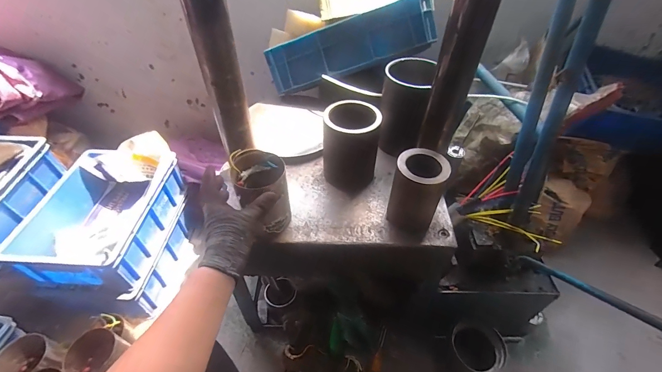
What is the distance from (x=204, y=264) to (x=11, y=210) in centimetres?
70.3

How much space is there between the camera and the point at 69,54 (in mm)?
1109

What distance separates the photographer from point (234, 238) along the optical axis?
442 mm

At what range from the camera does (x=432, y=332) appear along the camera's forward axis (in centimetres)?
83.2

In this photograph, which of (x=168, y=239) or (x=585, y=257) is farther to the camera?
(x=585, y=257)

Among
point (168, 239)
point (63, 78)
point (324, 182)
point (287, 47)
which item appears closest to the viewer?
point (324, 182)

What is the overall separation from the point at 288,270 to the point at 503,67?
88.0 cm

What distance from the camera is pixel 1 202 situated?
2.492 ft

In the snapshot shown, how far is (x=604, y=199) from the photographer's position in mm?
1134

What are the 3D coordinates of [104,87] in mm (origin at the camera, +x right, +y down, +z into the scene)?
(-851, -372, 1183)

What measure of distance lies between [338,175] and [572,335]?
0.838 m

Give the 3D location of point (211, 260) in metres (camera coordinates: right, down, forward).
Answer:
(-0.164, 0.103, 0.433)

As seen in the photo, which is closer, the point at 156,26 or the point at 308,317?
the point at 308,317

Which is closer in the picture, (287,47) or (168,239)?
(287,47)

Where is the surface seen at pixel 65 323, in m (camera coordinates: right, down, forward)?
(-0.712, 0.368, 0.844)

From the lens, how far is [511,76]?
901 millimetres

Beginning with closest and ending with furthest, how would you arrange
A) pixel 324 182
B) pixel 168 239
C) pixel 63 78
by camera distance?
pixel 324 182
pixel 168 239
pixel 63 78

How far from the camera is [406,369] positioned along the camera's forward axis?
80.8cm

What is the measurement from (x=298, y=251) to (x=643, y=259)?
3.971 ft

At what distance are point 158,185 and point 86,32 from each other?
628 mm

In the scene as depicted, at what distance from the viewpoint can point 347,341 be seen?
83.2 cm

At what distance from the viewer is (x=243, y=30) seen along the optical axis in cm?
103.6

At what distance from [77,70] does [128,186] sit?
0.475 m
